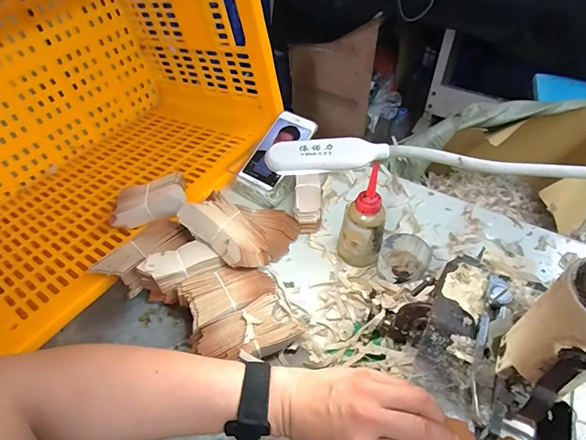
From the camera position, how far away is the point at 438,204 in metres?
0.642

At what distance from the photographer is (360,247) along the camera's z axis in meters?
0.535

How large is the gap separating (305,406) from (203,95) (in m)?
0.733

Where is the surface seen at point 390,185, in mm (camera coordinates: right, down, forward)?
(172, -61, 672)

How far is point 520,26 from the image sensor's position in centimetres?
138.5

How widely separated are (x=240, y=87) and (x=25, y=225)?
0.465m

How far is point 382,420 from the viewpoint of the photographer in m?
0.270

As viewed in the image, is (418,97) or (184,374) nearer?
(184,374)

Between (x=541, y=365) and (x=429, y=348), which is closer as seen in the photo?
(x=541, y=365)

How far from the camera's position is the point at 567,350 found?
0.215 metres

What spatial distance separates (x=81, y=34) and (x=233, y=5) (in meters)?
0.347

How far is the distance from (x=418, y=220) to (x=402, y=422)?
15.73 inches

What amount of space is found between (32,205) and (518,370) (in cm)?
79.4

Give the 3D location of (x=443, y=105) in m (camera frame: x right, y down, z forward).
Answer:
(0.689, -0.523, 1.745)

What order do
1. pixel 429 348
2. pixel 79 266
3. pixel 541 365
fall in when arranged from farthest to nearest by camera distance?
1. pixel 79 266
2. pixel 429 348
3. pixel 541 365

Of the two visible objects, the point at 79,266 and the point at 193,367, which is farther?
the point at 79,266

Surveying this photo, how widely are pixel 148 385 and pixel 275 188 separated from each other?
39.4cm

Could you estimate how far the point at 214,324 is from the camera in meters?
0.473

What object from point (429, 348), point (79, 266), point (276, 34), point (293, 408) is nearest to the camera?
point (293, 408)

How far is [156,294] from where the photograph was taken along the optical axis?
1.672 feet

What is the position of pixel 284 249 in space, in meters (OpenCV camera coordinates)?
(-0.013, 0.045, 0.576)

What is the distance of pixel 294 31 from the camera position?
5.514 feet

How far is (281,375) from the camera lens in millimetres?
319
